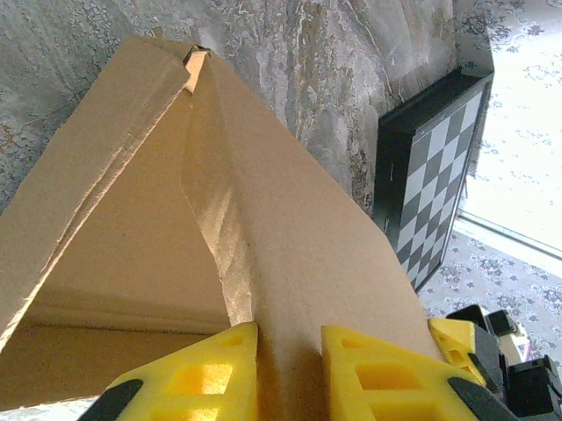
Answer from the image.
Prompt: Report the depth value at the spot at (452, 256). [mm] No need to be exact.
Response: roughly 819mm

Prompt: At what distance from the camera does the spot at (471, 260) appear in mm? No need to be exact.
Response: roughly 797mm

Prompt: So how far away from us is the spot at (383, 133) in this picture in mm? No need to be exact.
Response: roughly 361mm

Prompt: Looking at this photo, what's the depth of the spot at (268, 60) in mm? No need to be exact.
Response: roughly 229mm

